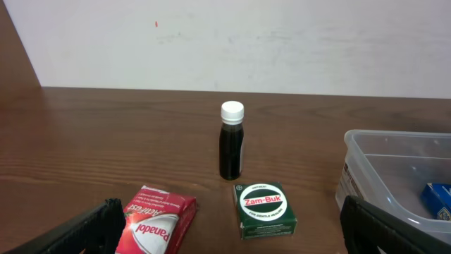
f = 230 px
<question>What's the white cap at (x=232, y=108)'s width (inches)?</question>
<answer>1.1 in</answer>
